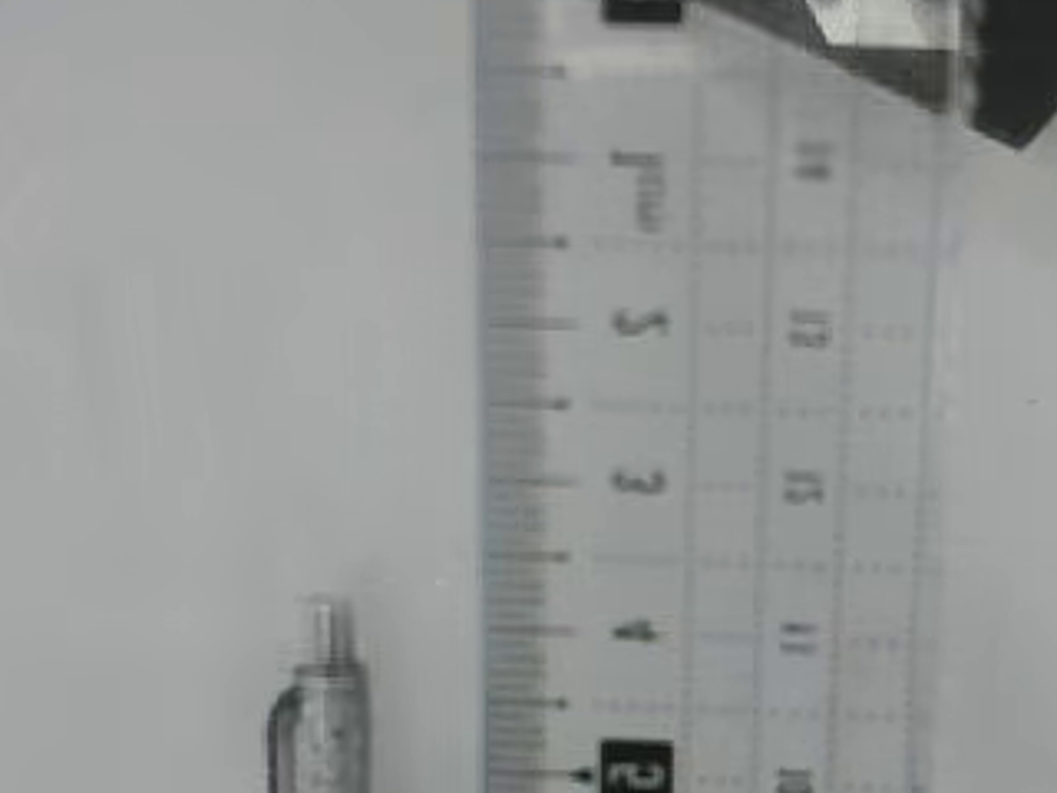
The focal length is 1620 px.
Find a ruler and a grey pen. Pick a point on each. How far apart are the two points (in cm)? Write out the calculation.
Ruler: at (711, 209), depth ~ 10.1 cm
Grey pen: at (322, 712), depth ~ 26.6 cm
Gap across the image ~ 7.8 cm
Depth gap = 26.6 - 10.1 = 16.5 cm
Distance = sqrt(gap across the image**2 + depth gap**2) = sqrt(7.8**2 + 16.5**2) = 18.3 cm
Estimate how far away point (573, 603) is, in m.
0.105
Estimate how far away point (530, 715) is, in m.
0.107
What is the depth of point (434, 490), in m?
0.274
